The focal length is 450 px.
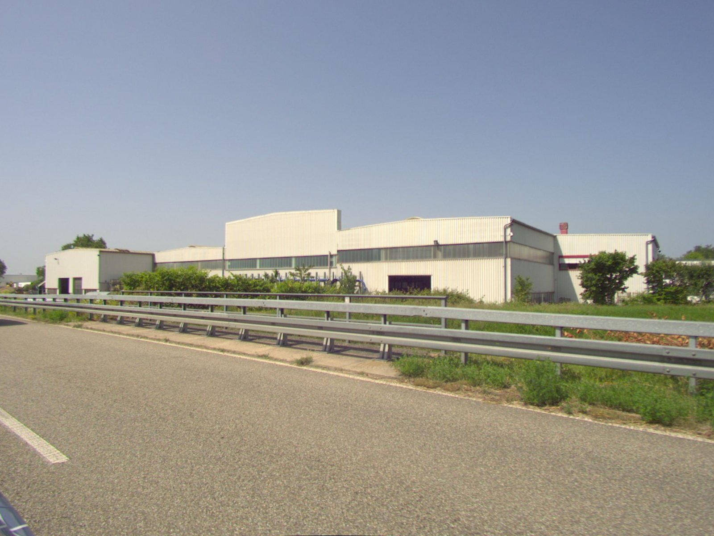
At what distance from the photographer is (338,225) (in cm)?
5206

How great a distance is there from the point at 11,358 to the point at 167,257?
66.9 meters

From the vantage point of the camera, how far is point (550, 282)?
174 feet

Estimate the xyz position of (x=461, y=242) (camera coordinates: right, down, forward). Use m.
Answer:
(9.98, -2.42, 43.13)

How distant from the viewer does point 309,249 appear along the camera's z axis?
5402 centimetres

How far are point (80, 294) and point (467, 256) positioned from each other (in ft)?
204

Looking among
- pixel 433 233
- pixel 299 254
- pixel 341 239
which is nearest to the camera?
pixel 433 233

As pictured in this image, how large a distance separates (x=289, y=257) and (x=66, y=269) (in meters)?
44.3

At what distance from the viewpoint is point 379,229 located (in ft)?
159

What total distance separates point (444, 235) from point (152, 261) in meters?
52.4

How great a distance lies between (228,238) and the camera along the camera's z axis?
63.0 meters

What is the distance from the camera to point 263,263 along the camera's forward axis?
193 ft

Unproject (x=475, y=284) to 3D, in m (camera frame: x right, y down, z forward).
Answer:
(11.08, 1.51, 42.16)

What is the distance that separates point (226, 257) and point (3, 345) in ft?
173

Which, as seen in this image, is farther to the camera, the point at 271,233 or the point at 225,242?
the point at 225,242

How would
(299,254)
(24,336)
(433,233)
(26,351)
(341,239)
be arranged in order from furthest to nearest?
1. (299,254)
2. (341,239)
3. (433,233)
4. (24,336)
5. (26,351)

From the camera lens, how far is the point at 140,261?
2848 inches

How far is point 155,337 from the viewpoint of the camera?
12.2 metres

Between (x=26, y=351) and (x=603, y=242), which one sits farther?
(x=603, y=242)

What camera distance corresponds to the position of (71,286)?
2829 inches

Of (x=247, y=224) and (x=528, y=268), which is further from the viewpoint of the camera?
(x=247, y=224)

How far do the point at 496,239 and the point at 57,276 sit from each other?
73140 mm

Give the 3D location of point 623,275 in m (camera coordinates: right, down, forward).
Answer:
(19.42, 0.54, 33.45)
